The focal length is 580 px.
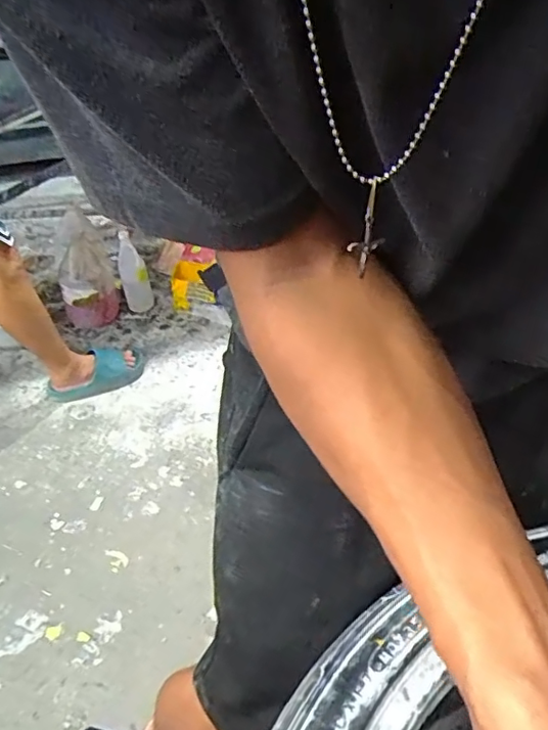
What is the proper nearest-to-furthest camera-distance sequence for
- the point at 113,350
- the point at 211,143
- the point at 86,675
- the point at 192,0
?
the point at 192,0
the point at 211,143
the point at 86,675
the point at 113,350

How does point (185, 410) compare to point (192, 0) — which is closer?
point (192, 0)

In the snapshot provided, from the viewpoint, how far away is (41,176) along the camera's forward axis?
1588mm

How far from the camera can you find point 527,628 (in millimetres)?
232

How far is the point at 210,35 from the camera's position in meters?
0.198

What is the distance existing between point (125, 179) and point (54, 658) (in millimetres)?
1076

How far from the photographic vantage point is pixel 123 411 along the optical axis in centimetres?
154.1

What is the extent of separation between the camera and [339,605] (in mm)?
480

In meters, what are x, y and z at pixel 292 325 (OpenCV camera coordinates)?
(0.009, -0.019, 0.277)

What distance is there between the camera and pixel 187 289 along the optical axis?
6.018ft

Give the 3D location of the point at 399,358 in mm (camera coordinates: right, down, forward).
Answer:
(59, -3, 275)

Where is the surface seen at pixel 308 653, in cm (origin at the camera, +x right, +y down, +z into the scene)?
(2.8, 23.8, 47.9)

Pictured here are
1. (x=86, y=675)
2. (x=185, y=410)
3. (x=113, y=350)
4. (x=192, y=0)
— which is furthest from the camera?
(x=113, y=350)

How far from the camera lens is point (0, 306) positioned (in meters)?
1.329

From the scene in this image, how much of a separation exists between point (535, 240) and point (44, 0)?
0.768ft

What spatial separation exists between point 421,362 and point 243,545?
26.6 centimetres

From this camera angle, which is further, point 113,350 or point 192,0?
point 113,350

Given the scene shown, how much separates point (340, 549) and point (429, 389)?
0.249 meters

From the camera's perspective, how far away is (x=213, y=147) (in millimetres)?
228

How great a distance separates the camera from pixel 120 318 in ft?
6.087

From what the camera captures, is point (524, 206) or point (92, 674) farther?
point (92, 674)

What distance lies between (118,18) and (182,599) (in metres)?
1.127

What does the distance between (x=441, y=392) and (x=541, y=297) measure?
0.107 metres
